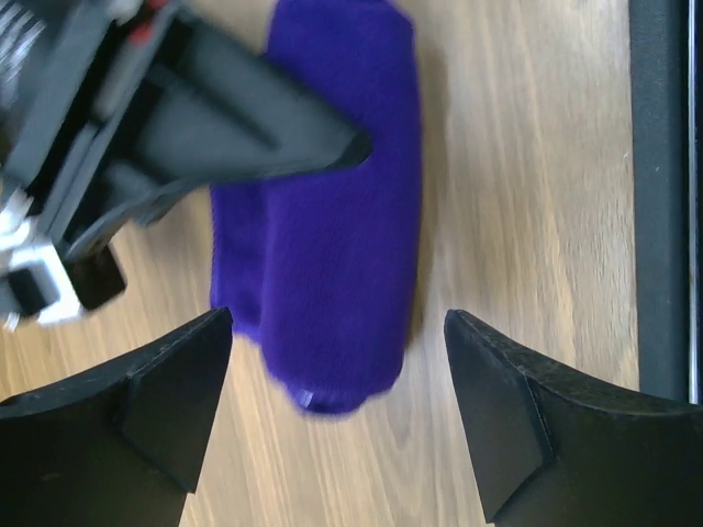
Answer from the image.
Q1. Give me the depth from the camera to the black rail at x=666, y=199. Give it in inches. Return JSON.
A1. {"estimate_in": 6}

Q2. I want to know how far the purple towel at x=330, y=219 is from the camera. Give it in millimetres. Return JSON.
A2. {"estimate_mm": 172}

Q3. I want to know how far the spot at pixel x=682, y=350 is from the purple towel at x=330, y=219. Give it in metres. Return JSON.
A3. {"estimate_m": 0.15}

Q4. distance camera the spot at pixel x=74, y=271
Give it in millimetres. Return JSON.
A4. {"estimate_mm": 190}

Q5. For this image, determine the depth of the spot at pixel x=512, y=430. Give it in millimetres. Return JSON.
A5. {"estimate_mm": 87}

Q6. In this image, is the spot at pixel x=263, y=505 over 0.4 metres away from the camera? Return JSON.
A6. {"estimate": false}

